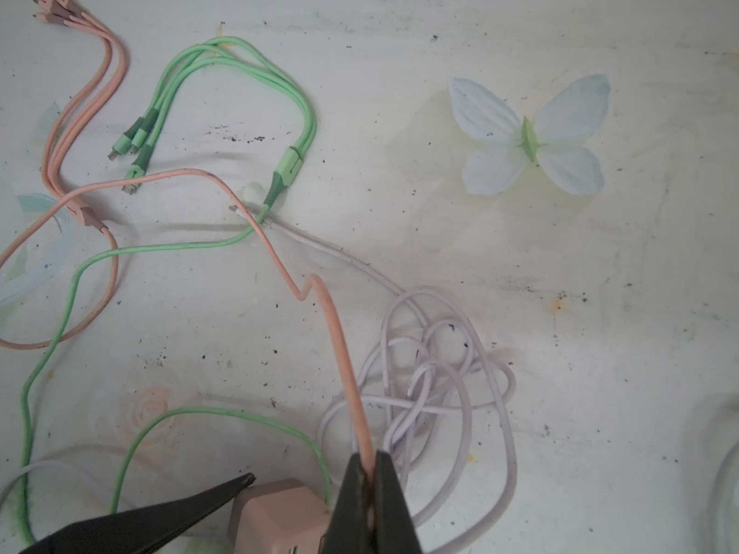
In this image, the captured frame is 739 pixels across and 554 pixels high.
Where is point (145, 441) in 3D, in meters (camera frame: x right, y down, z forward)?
(-0.153, 0.105, 0.206)

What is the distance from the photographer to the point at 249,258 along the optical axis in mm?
222

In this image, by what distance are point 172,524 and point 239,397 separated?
0.241ft

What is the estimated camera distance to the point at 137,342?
0.724ft

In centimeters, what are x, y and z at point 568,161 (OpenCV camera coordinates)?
(13.1, -7.0, 20.7)

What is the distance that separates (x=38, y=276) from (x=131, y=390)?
12.1 cm

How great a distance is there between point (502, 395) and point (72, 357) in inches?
11.83

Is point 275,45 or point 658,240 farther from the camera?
point 275,45

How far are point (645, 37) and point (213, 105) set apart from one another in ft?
1.02

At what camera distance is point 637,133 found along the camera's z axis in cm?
20.5

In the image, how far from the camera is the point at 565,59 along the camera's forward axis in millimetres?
221

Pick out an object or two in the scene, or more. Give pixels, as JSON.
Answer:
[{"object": "pink cable heads", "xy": [54, 12]}, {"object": "tangled lilac cable", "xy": [439, 383]}, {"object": "green cable heads", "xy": [137, 141]}]

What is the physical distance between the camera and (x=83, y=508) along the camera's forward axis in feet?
0.67

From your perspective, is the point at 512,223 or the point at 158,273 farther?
the point at 158,273

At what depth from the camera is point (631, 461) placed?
0.558 ft

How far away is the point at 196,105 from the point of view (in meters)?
0.25

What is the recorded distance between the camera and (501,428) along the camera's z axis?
0.593ft
